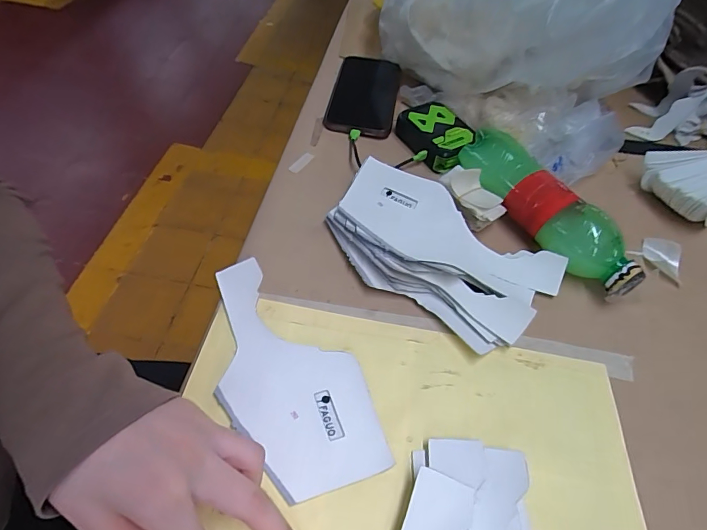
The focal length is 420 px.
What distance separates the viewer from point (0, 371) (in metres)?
0.21

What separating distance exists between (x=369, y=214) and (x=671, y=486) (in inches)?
11.83

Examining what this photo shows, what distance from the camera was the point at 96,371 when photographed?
0.24 metres

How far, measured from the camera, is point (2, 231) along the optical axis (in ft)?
0.98

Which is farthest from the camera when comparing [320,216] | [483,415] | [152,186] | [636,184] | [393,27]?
[152,186]

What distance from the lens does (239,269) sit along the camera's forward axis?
1.181 feet

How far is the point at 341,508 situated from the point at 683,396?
0.28 meters

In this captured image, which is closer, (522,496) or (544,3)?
(522,496)

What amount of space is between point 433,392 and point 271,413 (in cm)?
11.9

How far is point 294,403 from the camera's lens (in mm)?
299

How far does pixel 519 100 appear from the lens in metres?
0.47

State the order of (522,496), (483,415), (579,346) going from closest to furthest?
1. (522,496)
2. (483,415)
3. (579,346)

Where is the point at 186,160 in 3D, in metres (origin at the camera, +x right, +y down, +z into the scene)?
(-0.569, -0.356, 1.442)

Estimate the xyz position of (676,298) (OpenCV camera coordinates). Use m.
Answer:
(0.298, 0.031, 0.390)

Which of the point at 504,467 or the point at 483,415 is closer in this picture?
the point at 504,467

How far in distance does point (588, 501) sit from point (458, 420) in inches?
3.71

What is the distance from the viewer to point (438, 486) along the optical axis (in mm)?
260

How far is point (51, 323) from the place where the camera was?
0.25m

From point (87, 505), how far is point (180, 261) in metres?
1.09

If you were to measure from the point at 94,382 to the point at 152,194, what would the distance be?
50.54 inches

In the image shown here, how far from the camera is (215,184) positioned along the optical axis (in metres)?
1.41

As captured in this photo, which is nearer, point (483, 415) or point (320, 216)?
point (483, 415)

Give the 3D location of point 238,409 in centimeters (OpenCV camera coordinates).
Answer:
(-8.0, 10.0, 29.2)
